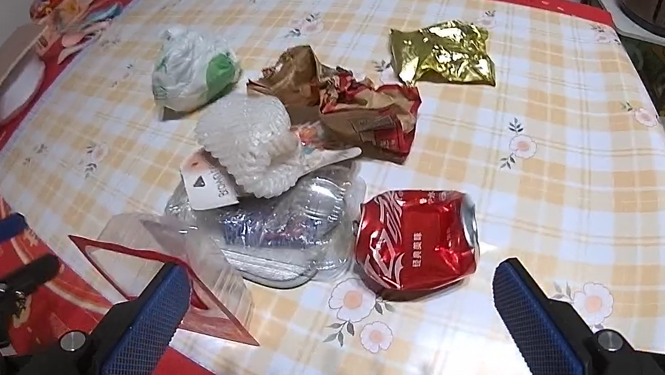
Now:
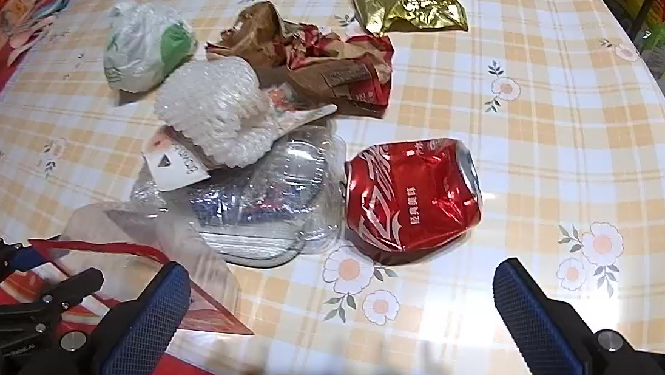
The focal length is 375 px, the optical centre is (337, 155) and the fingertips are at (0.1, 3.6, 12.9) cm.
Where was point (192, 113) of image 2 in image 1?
[228, 145]
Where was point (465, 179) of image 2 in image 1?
[465, 232]
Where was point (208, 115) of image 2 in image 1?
[242, 150]
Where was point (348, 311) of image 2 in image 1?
[346, 336]
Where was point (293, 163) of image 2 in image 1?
[314, 198]
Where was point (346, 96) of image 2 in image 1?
[371, 142]
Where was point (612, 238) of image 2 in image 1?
[603, 299]
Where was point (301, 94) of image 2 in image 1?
[331, 134]
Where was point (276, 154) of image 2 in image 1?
[300, 188]
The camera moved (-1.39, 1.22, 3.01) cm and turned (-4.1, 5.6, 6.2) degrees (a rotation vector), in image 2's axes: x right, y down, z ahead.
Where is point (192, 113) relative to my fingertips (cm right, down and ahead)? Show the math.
In image 1: (228, 145)
Lens distortion: too large to triangulate
Depth ≈ 25.4 cm
Right of the camera ≈ -10.5 cm
Down from the camera ≈ -3.0 cm
From the fingertips = (right, down, depth) - fingertips = (-10.5, -3.0, 25.4) - (0.1, 3.6, 12.9) = (-10.6, -6.6, 12.5) cm
If I closed now, would that point be between the fingertips? no
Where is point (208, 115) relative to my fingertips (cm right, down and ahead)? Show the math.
In image 1: (242, 150)
Lens distortion: too large to triangulate
Depth ≈ 24.0 cm
Right of the camera ≈ -8.7 cm
Down from the camera ≈ -2.7 cm
From the fingertips = (right, down, depth) - fingertips = (-8.7, -2.7, 24.0) - (0.1, 3.6, 12.9) = (-8.8, -6.3, 11.1) cm
If I closed now, would that point be between the fingertips? no
